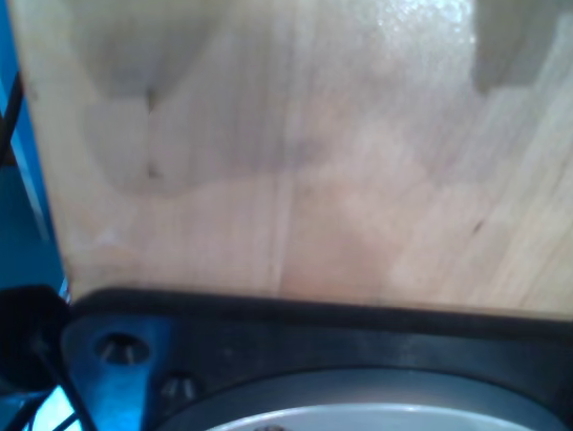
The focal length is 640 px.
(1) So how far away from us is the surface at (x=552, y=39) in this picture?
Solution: 3.5 inches.
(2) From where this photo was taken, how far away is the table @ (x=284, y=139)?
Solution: 4.0 inches.
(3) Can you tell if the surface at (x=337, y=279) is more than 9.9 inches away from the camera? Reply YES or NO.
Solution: NO.
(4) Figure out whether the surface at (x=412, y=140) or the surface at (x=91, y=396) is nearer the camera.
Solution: The surface at (x=412, y=140).
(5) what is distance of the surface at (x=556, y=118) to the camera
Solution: 3.9 inches.
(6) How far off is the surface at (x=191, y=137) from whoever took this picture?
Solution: 3.9 inches.
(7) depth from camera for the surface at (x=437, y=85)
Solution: 3.7 inches.
